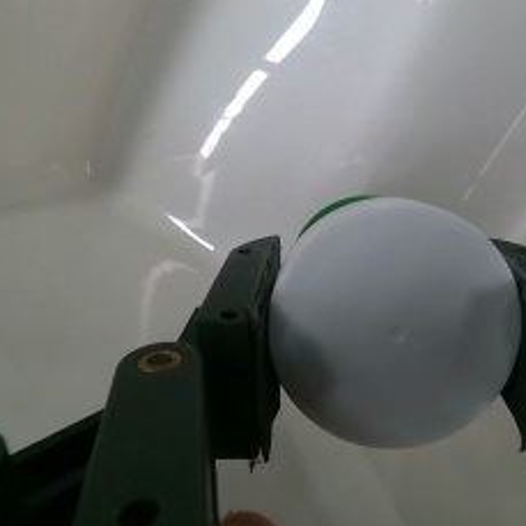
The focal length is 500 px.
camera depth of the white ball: 8.7 centimeters.
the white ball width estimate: 4.4 centimeters.
